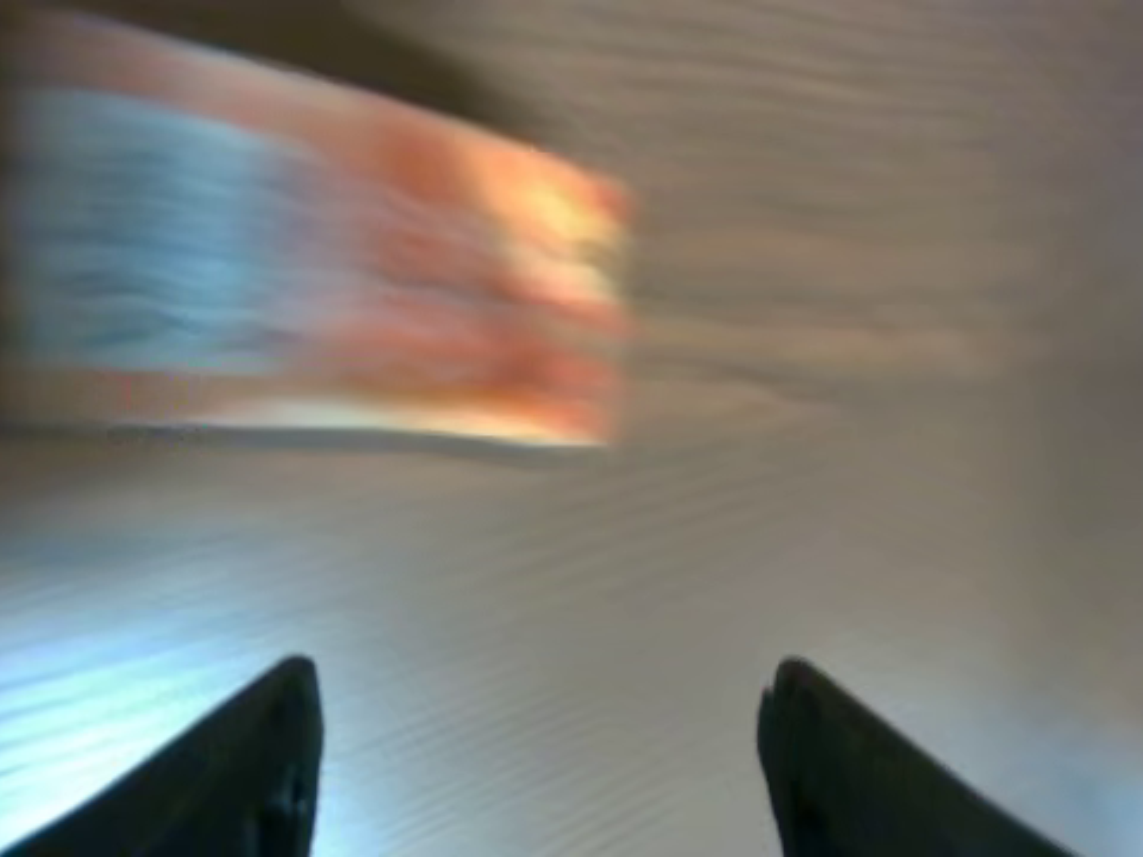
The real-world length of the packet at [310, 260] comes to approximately 12 cm.
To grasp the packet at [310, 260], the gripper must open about 6 cm.
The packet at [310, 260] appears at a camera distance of 14 cm.
